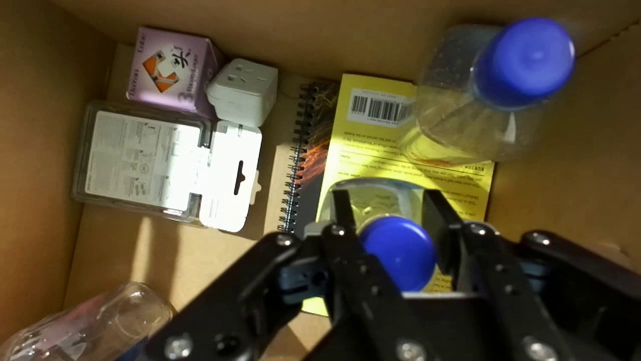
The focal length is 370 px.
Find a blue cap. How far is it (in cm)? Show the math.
Location: (398, 253)
Endpoints: (376, 219), (429, 280)
Apparent size = √((429 − 376)² + (280 − 219)²) = 81 px
True size ≈ 3.0 cm
Distance from the camera = focal length × true size / apparent size = 370 × 3.0 / 81 = 13.7 cm
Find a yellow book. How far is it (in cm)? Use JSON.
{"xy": [365, 151], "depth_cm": 31.1}
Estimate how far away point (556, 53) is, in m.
0.123
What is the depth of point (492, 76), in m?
0.135
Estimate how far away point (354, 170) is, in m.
0.313
